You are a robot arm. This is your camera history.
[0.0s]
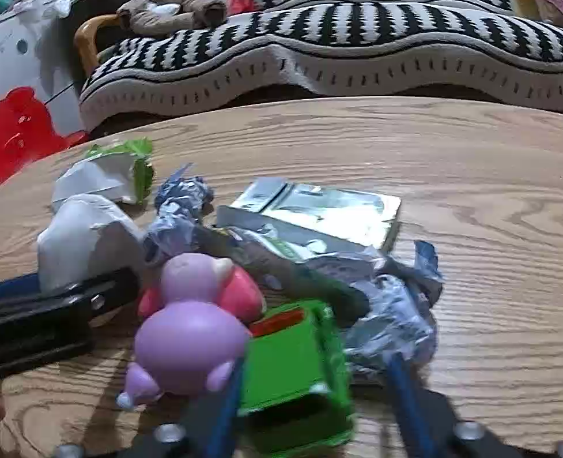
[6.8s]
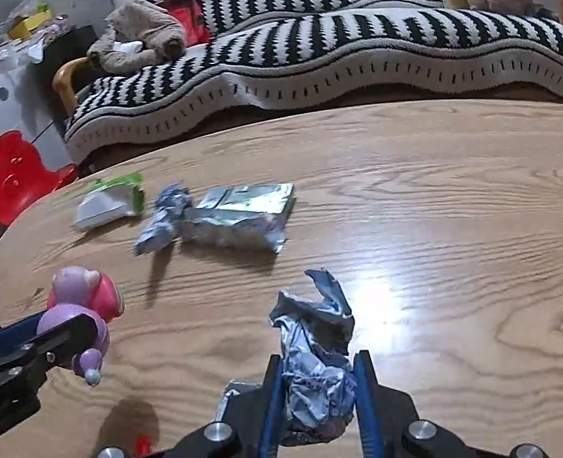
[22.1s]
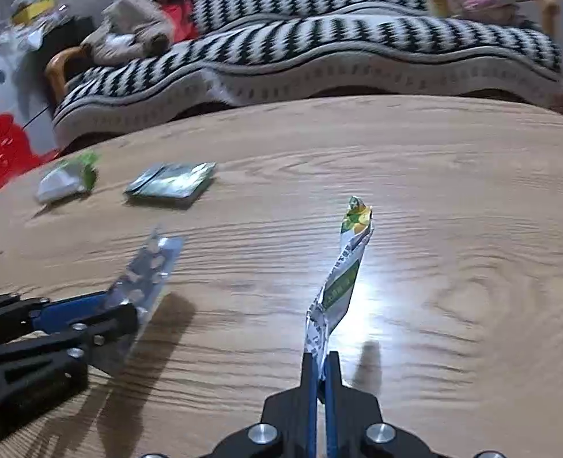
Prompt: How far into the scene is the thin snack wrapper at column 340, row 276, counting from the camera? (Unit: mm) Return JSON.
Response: {"result_mm": 148}

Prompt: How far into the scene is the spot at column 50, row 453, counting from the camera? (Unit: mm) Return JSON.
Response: {"result_mm": 172}

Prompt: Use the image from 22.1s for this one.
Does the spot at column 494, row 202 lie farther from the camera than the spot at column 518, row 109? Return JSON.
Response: {"result": false}

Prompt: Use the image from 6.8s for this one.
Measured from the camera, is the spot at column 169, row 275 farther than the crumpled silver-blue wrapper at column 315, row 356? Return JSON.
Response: {"result": true}

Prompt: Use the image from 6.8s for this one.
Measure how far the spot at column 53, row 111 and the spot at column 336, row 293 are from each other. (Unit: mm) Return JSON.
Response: {"result_mm": 1873}

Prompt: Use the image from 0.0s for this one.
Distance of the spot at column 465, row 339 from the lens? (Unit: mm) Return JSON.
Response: {"result_mm": 140}

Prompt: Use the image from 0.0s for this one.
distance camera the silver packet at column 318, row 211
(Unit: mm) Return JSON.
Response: {"result_mm": 206}

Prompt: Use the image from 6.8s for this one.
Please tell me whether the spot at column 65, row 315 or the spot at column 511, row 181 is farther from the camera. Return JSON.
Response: {"result": "spot at column 511, row 181"}

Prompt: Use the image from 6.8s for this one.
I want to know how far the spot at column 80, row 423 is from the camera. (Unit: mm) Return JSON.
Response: {"result_mm": 228}

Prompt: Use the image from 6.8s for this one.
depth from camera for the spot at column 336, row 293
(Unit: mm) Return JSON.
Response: {"result_mm": 136}

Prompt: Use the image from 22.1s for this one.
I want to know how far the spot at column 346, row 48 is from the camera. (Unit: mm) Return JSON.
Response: {"result_mm": 830}

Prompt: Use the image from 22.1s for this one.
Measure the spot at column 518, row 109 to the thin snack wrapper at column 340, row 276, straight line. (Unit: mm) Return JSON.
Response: {"result_mm": 479}

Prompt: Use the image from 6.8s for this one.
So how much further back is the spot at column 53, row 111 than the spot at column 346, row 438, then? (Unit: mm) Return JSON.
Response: {"result_mm": 1264}

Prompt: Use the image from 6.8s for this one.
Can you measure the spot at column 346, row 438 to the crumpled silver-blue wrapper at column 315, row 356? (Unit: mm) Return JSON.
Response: {"result_mm": 108}

